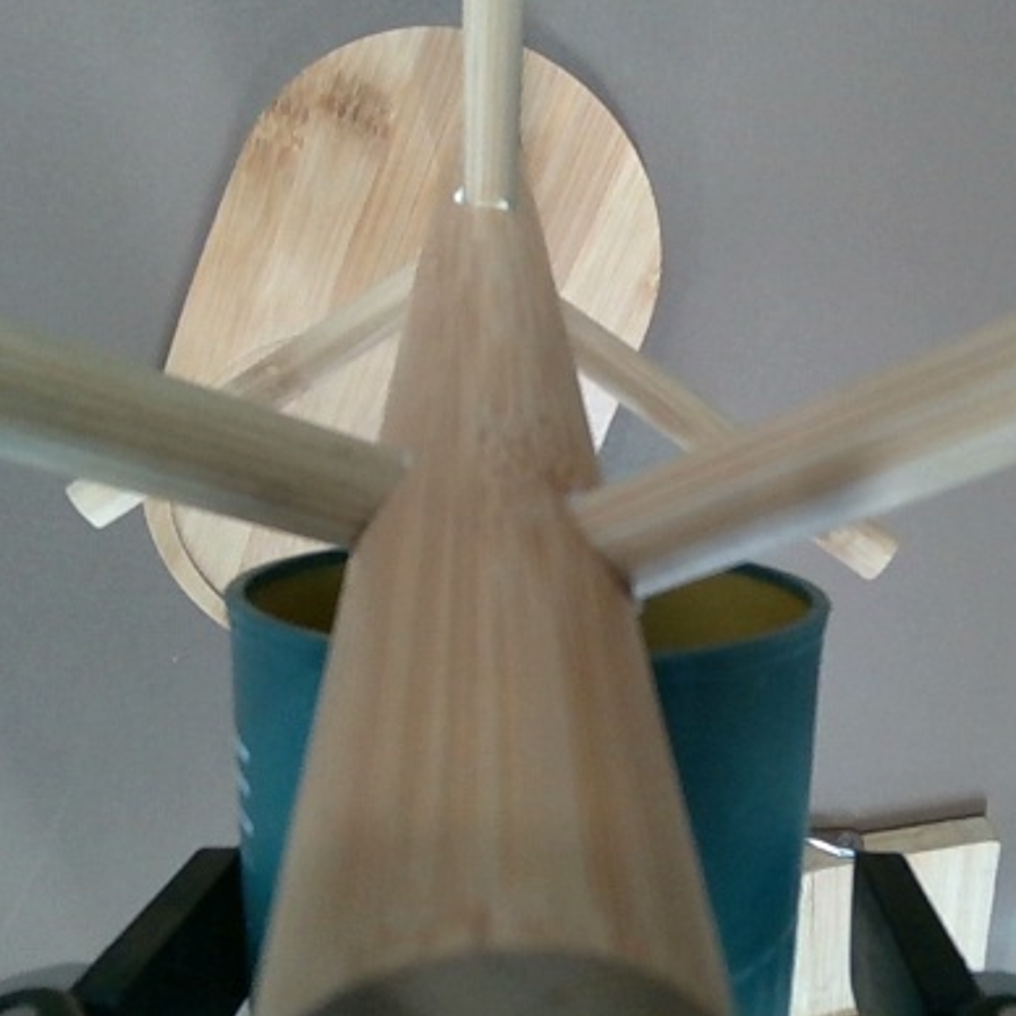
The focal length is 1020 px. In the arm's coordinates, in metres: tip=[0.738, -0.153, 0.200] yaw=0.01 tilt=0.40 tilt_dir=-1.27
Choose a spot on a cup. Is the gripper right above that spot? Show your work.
Cup: at (779, 781)
Spot straight below the gripper: (507, 440)
Gap right in the image ≈ 0.027 m
Gap up in the image ≈ 0.051 m, ignoring height (the point only appears below the landing spot because of the viewpoint)
Image right, in the arm's axes = (cos(yaw), sin(yaw)) = (cos(0.01), sin(0.01)) = (1.000, 0.010)
Image up, in the arm's axes = (-sin(yaw), cos(yaw)) = (-0.010, 1.000)
Move = gap right * image right + gap up * image up = 0.027 * (1.000, 0.010) + 0.051 * (-0.010, 1.000) = (0.026, 0.051) m
Target = tip + move = (0.738, -0.153) + (0.026, 0.051) = (0.764, -0.102) m
Distance to move = sqrt(0.026^2 + 0.051^2) = 0.057 m
Lined up (within 0.02 m)? 0.057 >= 0.02, so no
